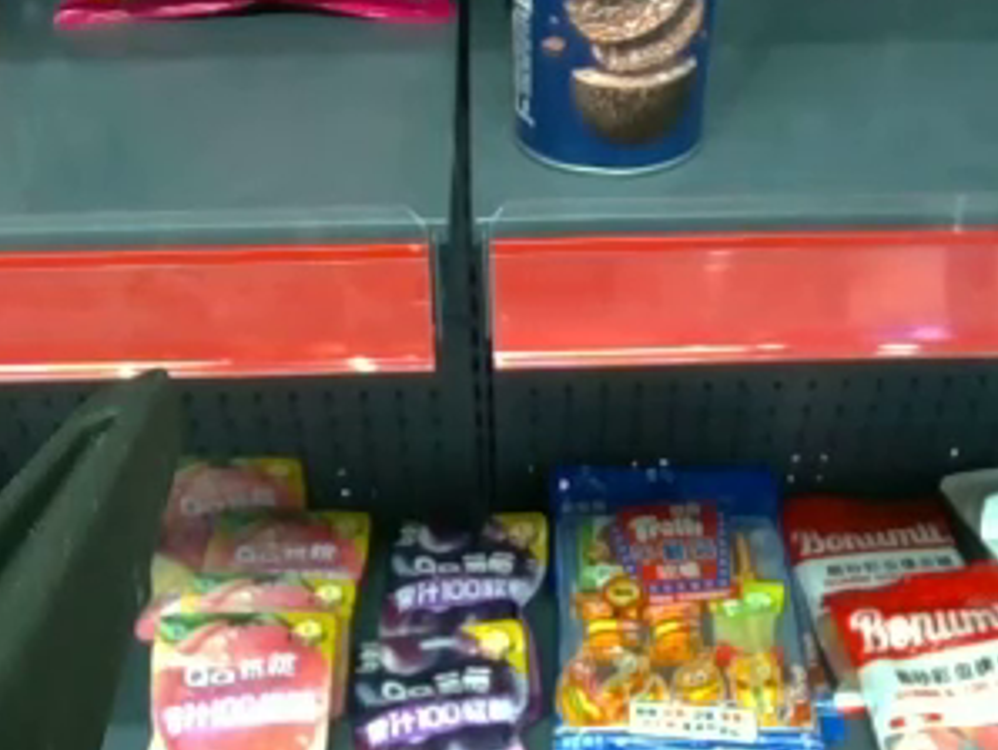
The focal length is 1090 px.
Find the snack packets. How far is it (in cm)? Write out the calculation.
Pixel: (668, 631)
Edges: (560, 621), (795, 621)
Size in the image = 795 − 560 = 235 px
Actual size ≈ 15.1 cm
Depth = focal length × actual size / size in the image = 1090 × 15.1 / 235 = 70.0 cm
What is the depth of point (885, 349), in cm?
34.3
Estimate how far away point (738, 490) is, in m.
0.770
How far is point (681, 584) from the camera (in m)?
0.714
